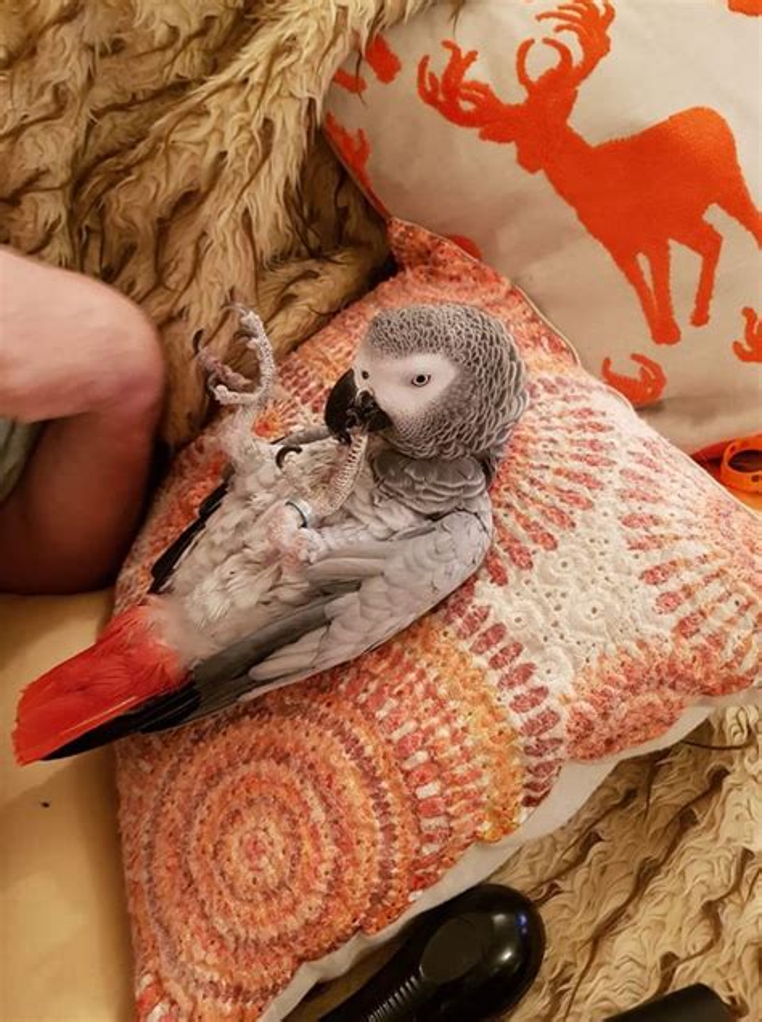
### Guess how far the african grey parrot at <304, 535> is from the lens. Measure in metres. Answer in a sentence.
Relative to the camera, the african grey parrot at <304, 535> sits at a depth of 0.751 m.

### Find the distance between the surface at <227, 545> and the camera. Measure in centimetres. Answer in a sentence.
The distance between the lens and the surface at <227, 545> is 78.9 cm.

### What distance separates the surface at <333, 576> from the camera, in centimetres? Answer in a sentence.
Relative to the camera, the surface at <333, 576> sits at a depth of 75.8 cm.

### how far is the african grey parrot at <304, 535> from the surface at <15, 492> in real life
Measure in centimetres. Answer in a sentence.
As the crow flies, the surface at <15, 492> to the african grey parrot at <304, 535> is 26.2 cm.

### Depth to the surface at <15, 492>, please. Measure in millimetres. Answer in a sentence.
The z-distance from the camera to the surface at <15, 492> is 940 mm.

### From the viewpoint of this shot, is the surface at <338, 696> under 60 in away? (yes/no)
yes

